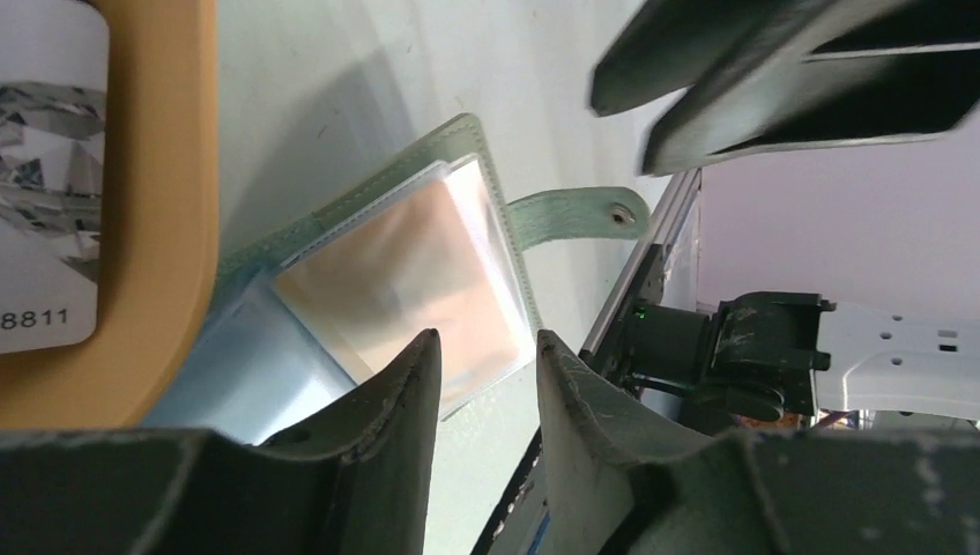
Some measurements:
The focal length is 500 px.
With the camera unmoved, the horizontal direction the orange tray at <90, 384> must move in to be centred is right.
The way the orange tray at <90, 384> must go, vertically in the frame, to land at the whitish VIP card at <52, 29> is up.
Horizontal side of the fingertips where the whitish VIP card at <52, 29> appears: left
